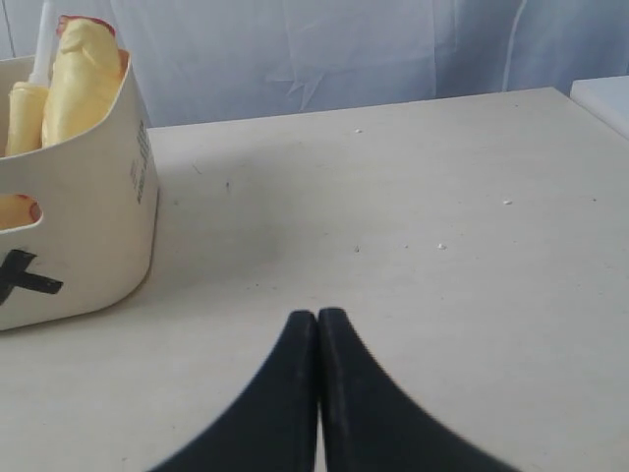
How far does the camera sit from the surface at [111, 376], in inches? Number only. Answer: 13
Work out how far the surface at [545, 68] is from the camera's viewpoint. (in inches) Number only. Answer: 31
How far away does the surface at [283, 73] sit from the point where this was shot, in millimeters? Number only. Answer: 765
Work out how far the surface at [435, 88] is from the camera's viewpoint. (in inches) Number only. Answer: 31
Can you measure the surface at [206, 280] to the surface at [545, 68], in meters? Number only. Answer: 0.67
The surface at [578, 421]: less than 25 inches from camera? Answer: Yes
